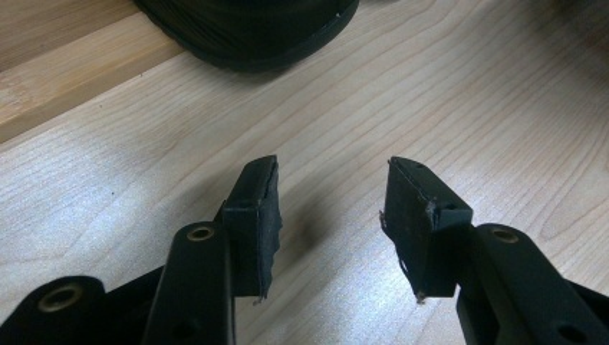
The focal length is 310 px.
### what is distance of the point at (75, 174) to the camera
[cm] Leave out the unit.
12.4

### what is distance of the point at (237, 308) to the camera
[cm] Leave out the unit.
12.0

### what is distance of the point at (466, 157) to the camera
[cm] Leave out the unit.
15.2

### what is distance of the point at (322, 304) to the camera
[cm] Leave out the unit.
12.5

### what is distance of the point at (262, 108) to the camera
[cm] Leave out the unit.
14.3

